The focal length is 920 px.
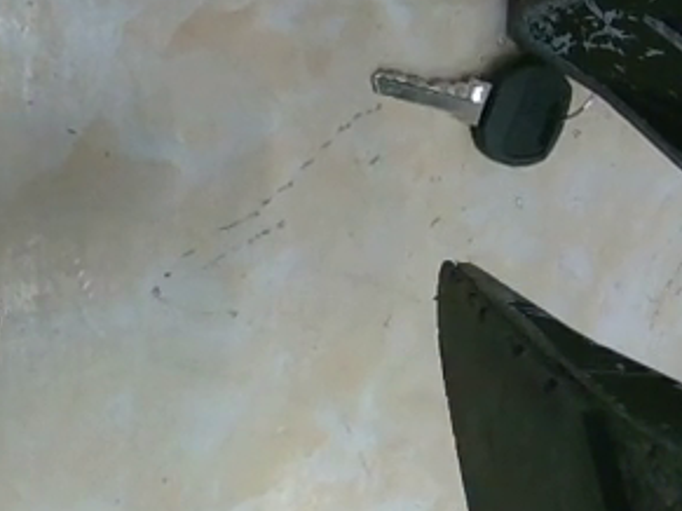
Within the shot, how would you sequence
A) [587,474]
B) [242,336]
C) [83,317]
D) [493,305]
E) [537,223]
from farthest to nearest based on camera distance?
1. [537,223]
2. [242,336]
3. [83,317]
4. [493,305]
5. [587,474]

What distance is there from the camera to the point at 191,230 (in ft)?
0.594

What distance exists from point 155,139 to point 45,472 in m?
0.067

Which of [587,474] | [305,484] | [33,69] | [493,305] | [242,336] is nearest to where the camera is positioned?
[587,474]

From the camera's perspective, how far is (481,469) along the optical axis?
0.130m

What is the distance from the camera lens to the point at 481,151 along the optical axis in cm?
23.3

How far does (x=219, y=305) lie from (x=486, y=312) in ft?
0.264

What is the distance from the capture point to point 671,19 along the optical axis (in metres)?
0.196

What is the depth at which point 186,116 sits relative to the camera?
0.566ft

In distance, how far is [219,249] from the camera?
0.187 m

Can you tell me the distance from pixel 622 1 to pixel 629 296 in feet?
0.421

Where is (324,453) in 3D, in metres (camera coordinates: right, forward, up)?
(-0.005, 0.228, -0.047)

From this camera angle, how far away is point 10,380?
163 millimetres

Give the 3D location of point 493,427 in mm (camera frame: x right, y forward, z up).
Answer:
(19, 124, -22)

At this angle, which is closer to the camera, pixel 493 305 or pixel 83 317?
pixel 493 305

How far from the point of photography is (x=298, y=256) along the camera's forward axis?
203 millimetres

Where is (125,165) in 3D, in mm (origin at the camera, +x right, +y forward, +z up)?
(-40, 166, 17)

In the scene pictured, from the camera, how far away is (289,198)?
19.7 centimetres

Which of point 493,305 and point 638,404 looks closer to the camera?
point 638,404

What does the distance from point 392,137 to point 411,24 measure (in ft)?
0.085
